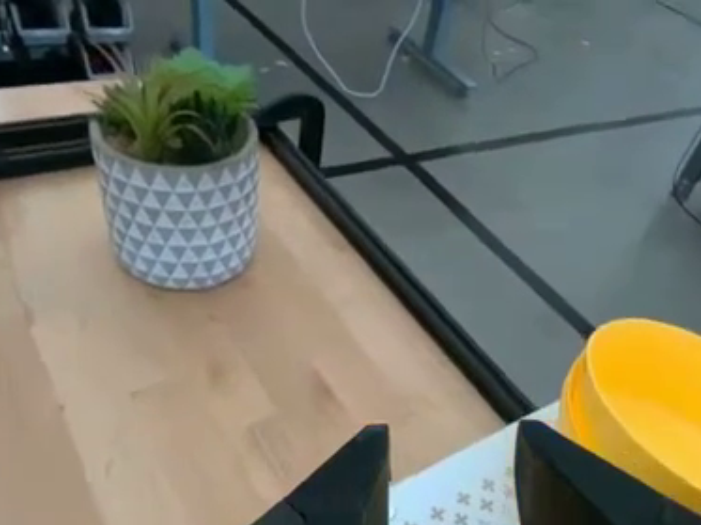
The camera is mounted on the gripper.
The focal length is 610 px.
1. If this photo were rotated 90 degrees counterclockwise, would the green plant end up nearer the bottom or top?
bottom
2. Which way should the green plant slide to reach the farther side edge of the photo, left or right?
right
